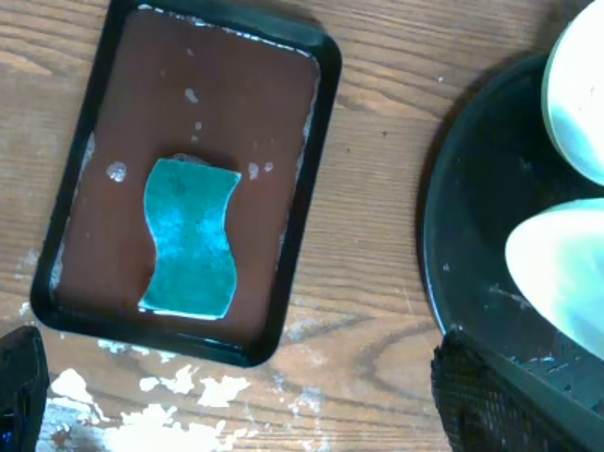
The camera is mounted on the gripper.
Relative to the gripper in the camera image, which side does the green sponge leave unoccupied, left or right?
Right
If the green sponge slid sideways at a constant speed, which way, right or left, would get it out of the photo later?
Right
